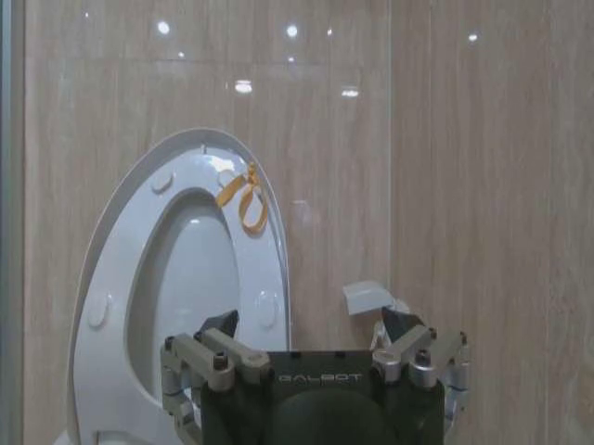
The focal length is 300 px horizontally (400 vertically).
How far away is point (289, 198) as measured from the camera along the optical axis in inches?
33.64

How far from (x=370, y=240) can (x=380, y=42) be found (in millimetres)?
425

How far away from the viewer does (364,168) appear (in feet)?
2.811

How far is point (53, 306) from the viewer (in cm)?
83.1

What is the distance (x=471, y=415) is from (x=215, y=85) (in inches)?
32.14

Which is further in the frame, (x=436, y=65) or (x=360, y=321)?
(x=360, y=321)

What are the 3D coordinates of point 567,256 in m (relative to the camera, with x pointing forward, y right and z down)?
(0.307, 0.276, 0.021)

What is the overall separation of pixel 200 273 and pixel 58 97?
64.4 centimetres

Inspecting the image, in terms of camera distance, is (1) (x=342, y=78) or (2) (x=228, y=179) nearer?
(2) (x=228, y=179)

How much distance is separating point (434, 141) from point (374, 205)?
0.278 m

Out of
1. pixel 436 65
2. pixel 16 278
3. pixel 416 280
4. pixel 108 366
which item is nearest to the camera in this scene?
pixel 108 366

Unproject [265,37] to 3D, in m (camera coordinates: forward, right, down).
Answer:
(0.851, -0.092, -0.404)

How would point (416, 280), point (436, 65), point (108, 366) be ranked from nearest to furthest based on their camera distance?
1. point (108, 366)
2. point (436, 65)
3. point (416, 280)

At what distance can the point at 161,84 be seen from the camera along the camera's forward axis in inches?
33.32

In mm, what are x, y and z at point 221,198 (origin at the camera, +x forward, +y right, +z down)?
(564, -143, -41)

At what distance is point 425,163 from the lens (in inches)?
25.04

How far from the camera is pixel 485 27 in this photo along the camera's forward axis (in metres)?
0.446

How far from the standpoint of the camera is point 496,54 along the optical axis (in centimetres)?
42.4

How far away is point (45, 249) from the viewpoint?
0.837 metres

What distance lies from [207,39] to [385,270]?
69.9 cm

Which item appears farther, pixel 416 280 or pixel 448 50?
pixel 416 280

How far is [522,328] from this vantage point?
362 mm

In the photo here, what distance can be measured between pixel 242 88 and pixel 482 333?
0.721 meters
